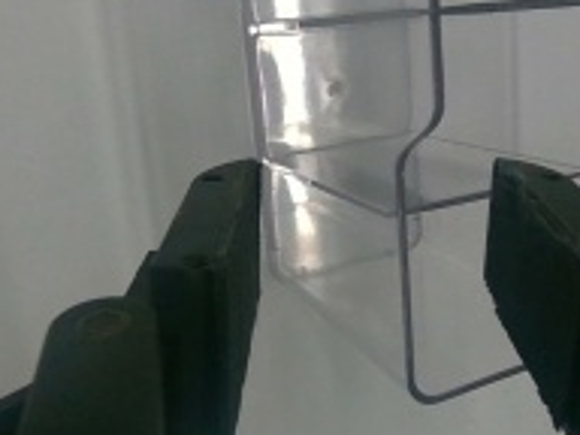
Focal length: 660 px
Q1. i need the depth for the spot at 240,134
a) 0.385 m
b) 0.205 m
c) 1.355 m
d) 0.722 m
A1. b)

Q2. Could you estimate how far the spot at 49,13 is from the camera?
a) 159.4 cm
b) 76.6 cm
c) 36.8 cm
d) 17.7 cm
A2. d)

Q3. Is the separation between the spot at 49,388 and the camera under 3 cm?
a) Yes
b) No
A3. b)

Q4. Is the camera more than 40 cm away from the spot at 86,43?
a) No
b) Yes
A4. a)

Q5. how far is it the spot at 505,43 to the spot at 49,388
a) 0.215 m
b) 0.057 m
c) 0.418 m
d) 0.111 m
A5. a)

